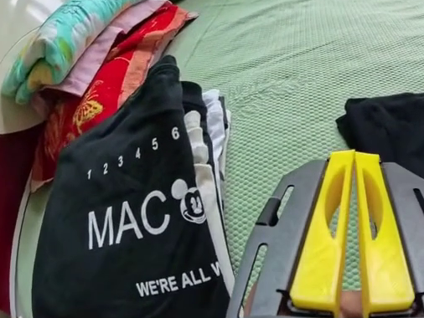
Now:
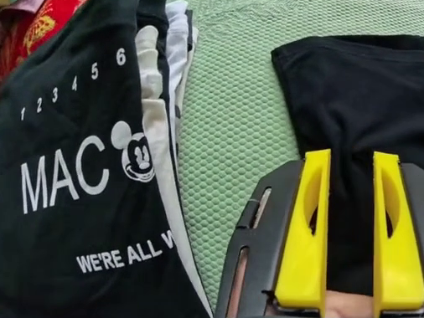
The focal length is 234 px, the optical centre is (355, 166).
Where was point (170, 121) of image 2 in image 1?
[216, 182]
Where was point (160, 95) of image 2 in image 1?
[207, 161]
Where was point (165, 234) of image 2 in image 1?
[214, 264]
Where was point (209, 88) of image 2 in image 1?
[244, 156]
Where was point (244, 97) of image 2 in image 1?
[273, 160]
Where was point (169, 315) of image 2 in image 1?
out of view
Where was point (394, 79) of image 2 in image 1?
[394, 126]
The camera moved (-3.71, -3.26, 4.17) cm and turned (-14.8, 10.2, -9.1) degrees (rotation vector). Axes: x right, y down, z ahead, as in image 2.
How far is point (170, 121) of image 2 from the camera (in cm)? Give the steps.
In image 1: (216, 182)
Lens distortion: too large to triangulate
Depth by eye ≈ 17.6 cm
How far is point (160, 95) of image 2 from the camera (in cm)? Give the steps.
In image 1: (207, 161)
Lens distortion: too large to triangulate
Depth by eye ≈ 15.7 cm
